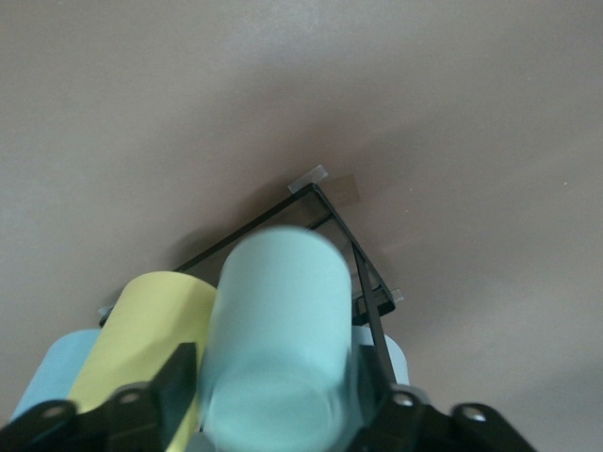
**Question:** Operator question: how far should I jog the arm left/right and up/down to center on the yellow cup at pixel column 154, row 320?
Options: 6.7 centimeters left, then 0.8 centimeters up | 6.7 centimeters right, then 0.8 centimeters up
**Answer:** 6.7 centimeters left, then 0.8 centimeters up

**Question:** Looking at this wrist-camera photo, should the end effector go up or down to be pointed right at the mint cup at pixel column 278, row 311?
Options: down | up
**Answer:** up

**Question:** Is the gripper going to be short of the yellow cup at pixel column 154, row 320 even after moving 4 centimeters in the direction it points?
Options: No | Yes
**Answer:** No

